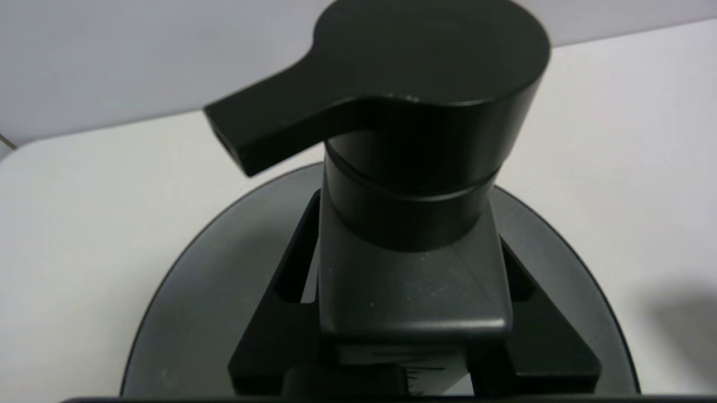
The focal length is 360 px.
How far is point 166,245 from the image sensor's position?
0.796 feet

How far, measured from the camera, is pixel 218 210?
255 millimetres

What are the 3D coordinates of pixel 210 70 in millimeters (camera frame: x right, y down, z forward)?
(-121, -107, 300)

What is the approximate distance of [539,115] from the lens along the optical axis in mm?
275

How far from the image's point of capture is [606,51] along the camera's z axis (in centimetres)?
31.3

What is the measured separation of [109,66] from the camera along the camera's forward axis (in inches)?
11.11

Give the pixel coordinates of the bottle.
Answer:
[414, 168]

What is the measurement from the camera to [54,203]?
0.277 meters

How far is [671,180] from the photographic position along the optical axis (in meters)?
0.230

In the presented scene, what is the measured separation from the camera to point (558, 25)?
1.027ft

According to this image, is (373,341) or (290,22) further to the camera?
(290,22)

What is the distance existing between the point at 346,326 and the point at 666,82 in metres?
0.349

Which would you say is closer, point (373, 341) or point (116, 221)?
point (373, 341)

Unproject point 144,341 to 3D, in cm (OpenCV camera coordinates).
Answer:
(-10.7, 7.2, 18.2)

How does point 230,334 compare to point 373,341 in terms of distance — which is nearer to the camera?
point 373,341

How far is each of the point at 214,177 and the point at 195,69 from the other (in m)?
0.096

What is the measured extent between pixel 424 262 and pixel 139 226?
24.7cm

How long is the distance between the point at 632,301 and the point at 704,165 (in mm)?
120
